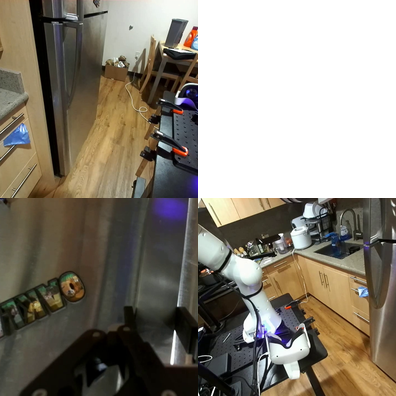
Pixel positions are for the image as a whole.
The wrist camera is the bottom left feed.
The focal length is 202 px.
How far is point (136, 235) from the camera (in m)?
0.232
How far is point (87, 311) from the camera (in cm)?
21.1
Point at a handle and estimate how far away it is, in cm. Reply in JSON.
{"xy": [162, 259], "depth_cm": 18.0}
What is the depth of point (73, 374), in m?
0.088
